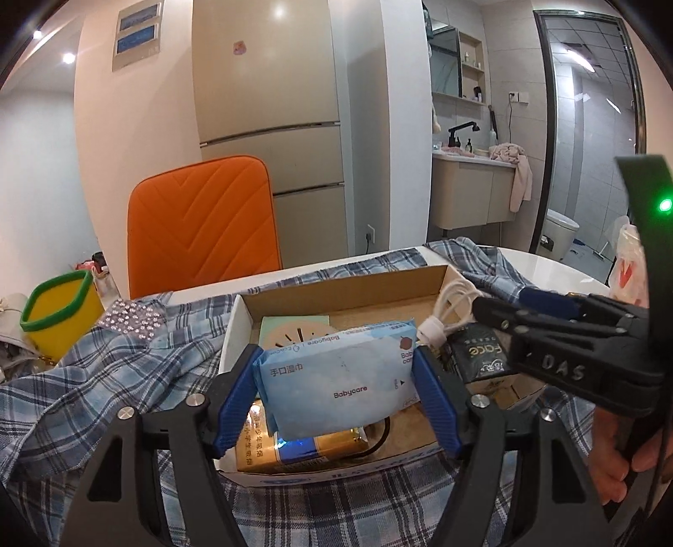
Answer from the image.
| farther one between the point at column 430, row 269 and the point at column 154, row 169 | The point at column 154, row 169 |
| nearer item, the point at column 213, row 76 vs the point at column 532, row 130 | The point at column 213, row 76 |
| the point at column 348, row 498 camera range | 125 millimetres |
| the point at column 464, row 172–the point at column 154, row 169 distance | 1684 millimetres |
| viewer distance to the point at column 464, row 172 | 1171 millimetres |
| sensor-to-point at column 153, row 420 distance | 62 millimetres |
